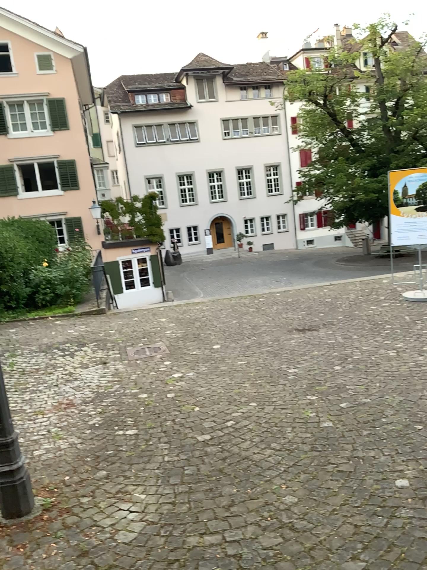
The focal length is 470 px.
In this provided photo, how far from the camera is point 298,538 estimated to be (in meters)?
2.42

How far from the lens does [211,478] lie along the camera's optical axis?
3094 mm

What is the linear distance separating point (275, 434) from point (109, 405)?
73.0 inches

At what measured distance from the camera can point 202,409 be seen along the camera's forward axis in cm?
432

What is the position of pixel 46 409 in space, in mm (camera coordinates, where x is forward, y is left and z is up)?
(4785, 1688, -1271)

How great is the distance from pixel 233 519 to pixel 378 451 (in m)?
1.14

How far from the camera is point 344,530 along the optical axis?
2436 mm

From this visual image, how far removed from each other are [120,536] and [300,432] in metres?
1.60

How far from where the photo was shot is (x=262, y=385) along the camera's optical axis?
15.8 ft

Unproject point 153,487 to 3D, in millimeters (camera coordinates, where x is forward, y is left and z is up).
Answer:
(3047, 391, -1309)

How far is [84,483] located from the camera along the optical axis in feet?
10.5

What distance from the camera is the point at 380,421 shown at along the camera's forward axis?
3643 mm

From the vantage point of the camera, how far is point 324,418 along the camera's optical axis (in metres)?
3.82

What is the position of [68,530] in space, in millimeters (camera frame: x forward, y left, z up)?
(2678, 820, -1388)

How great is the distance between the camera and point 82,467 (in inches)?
135
